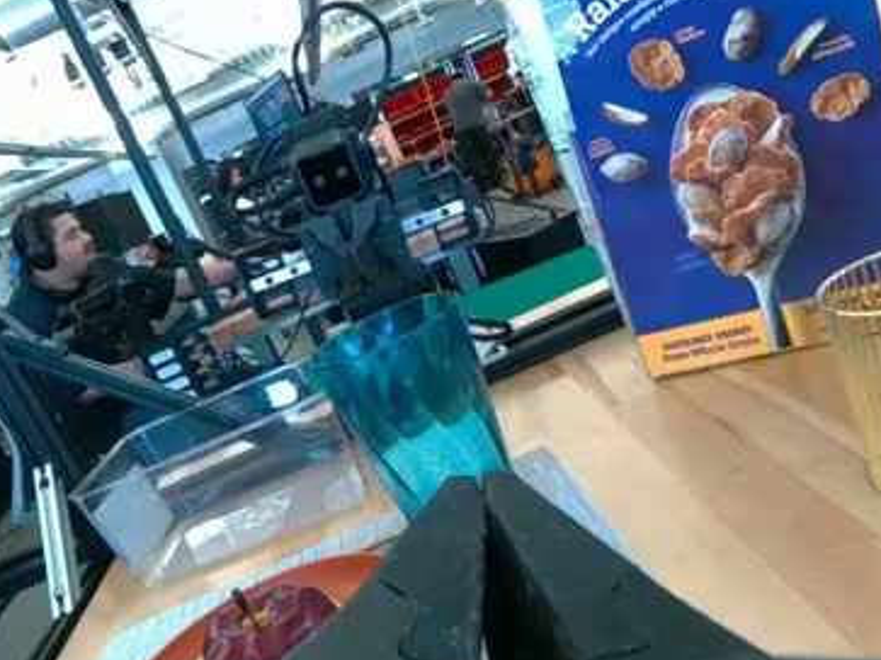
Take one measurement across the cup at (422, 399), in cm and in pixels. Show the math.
True size ~ 8.0 cm
Edges: (354, 436), (481, 369)
Size in pixels = sqrt((481 - 354)**2 + (436 - 369)**2) = 144 px
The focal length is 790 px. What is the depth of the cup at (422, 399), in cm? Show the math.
Depth = focal length * true size / size in pixels = 790 * 8.0 / 144 = 43.9 cm
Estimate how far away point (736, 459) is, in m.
0.461
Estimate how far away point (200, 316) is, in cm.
224.2
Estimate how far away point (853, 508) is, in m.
0.379
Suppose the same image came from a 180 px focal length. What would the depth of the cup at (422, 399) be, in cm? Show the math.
Depth = focal length * true size / size in pixels = 180 * 8.0 / 144 = 10.0 cm
